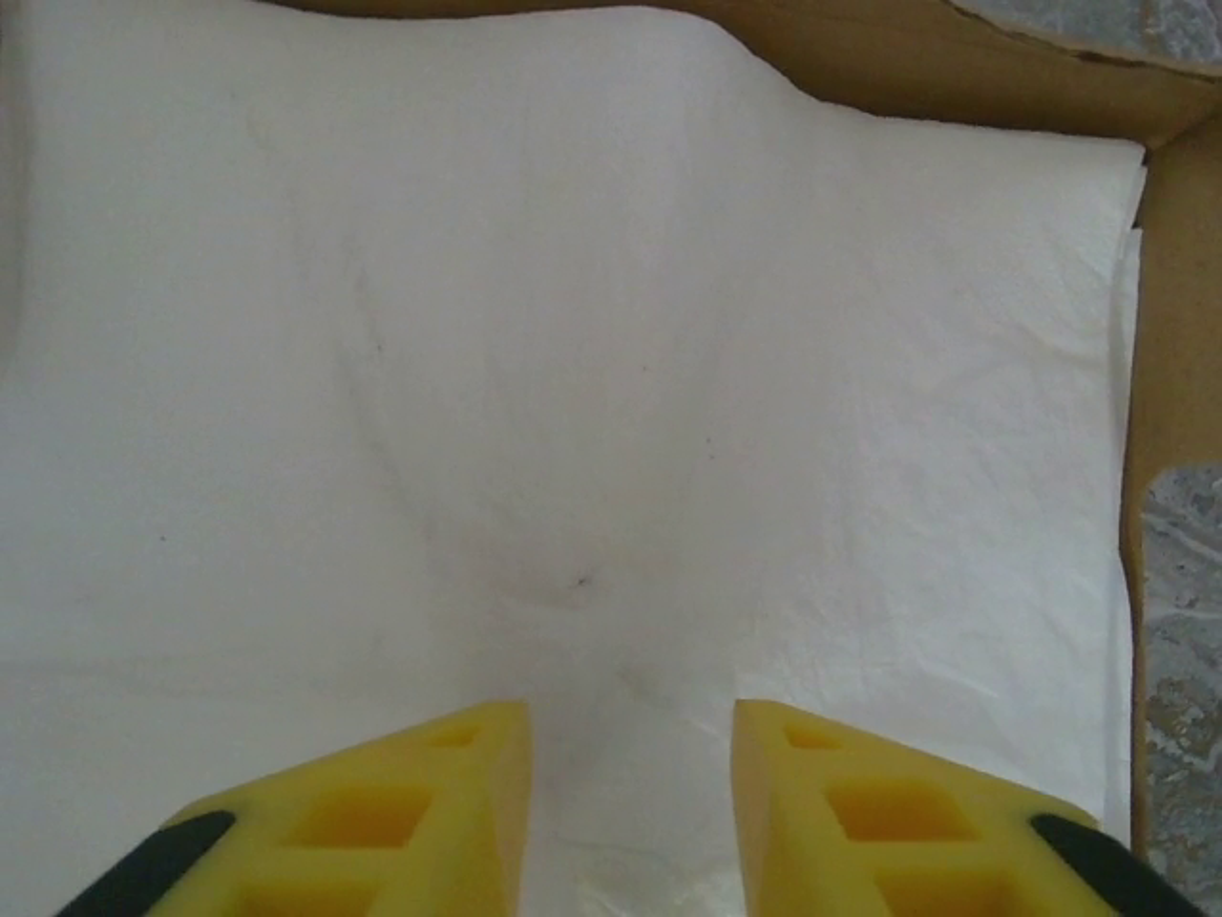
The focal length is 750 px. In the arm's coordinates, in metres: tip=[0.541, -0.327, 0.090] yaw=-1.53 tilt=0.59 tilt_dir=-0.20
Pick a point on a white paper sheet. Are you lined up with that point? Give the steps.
White paper sheet: pixel (608, 381)
Spot straight below the gripper: (602, 696)
Error right in the image ≈ 0.000 m
Error up in the image ≈ 0.052 m
Image right, in the arm's axes = (cos(yaw), sin(yaw)) = (cos(-1.53), sin(-1.53)) = (0.041, -0.999)
Image up, in the arm's axes = (-sin(yaw), cos(yaw)) = (0.999, 0.041)
Move = error right × image right + error up × image up = 0.000 × (0.041, -0.999) + 0.052 × (0.999, 0.041) = (0.052, 0.002) m
Target = tip + move = (0.541, -0.327) + (0.052, 0.002) = (0.593, -0.325) m
Length of the move = √(0.052² + 0.002²) = 0.052 m
Lined up (within 0.02 m)? 0.052 ≥ 0.02, so no
